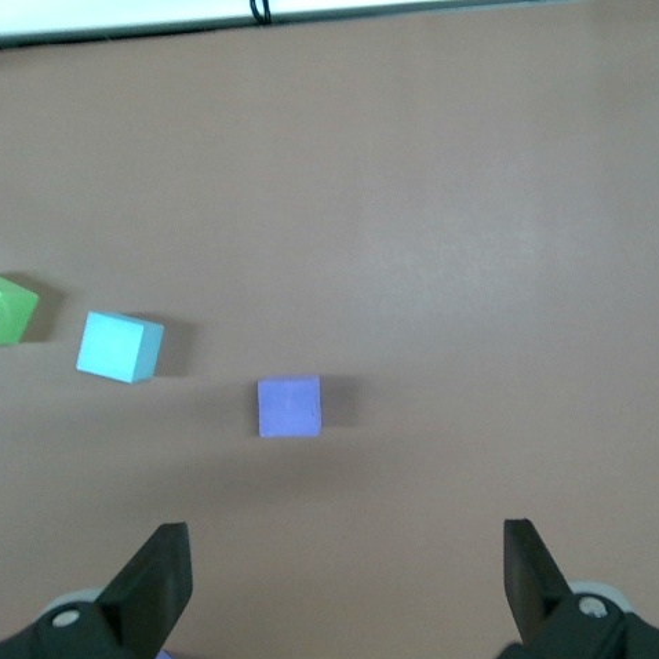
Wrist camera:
To fit around the purple block at x=290, y=410, the fingers should spread 6.3 cm.
The light blue block at x=122, y=345 lies at roughly 54.8 cm from the camera.
